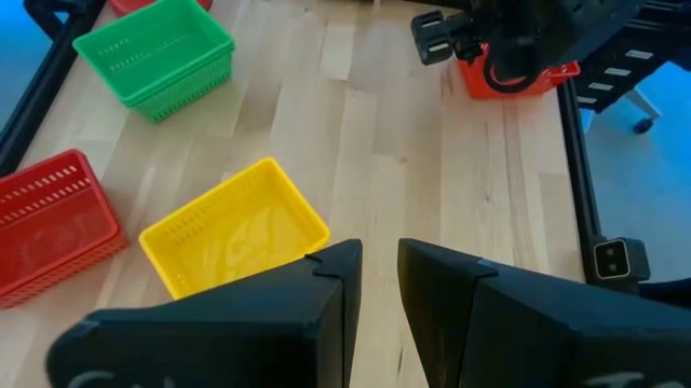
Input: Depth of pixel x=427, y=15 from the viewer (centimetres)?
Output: 39.4 centimetres or so.
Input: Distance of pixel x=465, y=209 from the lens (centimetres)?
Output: Close to 46.3 centimetres.
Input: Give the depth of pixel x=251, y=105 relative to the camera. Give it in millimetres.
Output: It's roughly 495 millimetres from the lens.
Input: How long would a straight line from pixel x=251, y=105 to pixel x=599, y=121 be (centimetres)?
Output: That's roughly 179.7 centimetres.
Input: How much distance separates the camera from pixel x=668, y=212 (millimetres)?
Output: About 1486 millimetres.
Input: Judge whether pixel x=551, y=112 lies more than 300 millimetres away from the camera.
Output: yes
